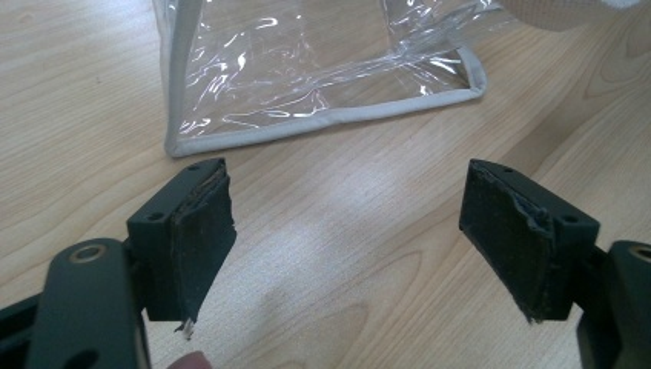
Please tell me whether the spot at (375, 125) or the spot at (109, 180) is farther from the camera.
That would be the spot at (375, 125).
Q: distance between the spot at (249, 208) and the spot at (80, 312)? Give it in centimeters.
~11.9 cm
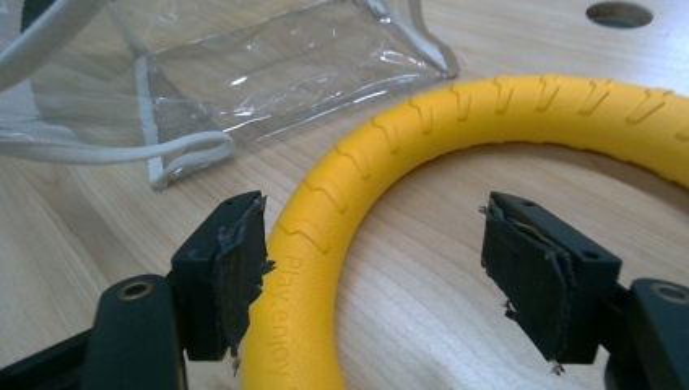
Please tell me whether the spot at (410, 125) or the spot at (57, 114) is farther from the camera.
That would be the spot at (57, 114).
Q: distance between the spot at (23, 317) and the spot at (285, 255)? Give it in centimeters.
~16.8 cm
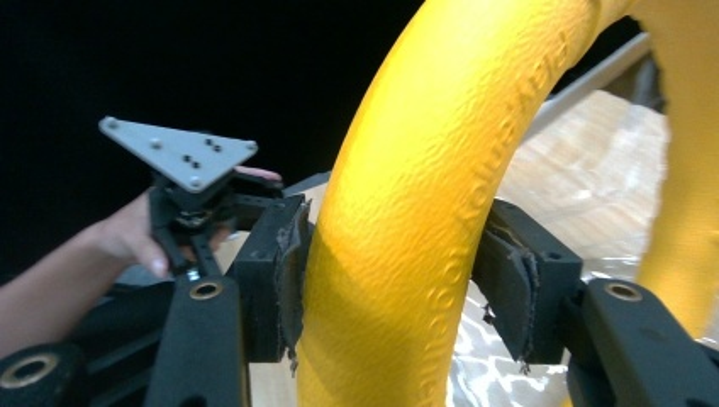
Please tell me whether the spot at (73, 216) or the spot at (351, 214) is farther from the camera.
That would be the spot at (73, 216).
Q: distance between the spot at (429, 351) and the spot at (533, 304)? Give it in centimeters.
~2.3 cm
